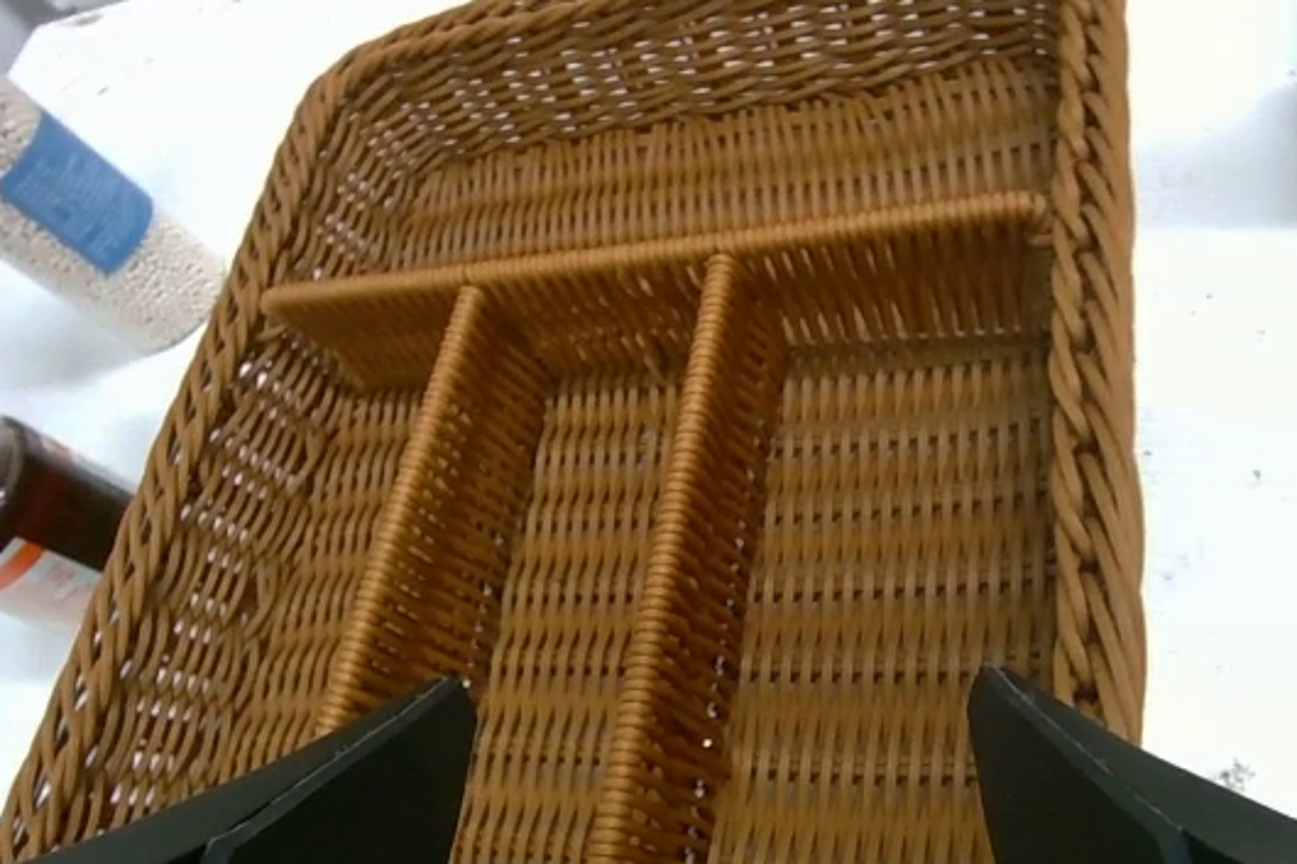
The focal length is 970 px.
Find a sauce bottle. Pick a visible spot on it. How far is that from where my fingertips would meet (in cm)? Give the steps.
Where the fingertips would meet: pixel (718, 696), depth: about 14.9 cm
Sauce bottle: pixel (42, 512), depth: about 31.5 cm
Forward = object depth - fingertip depth = 31.5 - 14.9 = 16.6 cm
Right of the fingertips: about -23.0 cm
Down from the fingertips: about -3.9 cm
Distance = sqrt(forward^2 + right^2 + down^2) = sqrt(16.6^2 + (-23.0)^2 + (-3.9)^2) = 28.6 cm
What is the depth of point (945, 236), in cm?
24.4
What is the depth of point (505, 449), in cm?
30.7
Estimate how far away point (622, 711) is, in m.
0.214
